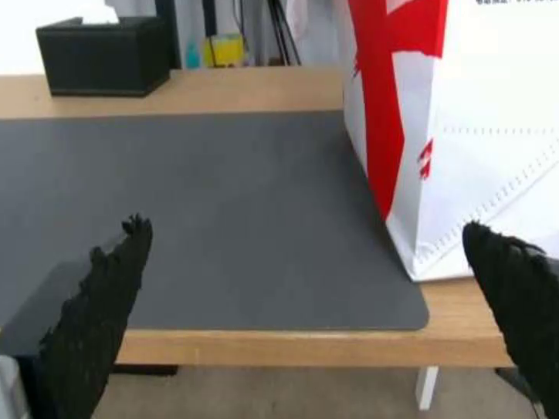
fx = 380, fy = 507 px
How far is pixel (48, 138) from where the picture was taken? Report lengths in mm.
Around 565 mm.

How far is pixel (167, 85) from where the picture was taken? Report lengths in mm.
Around 761 mm.

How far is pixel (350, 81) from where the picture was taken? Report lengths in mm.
Around 363 mm.

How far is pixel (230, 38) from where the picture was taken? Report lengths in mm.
Around 1060 mm.

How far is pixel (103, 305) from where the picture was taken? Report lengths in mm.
Around 92 mm.

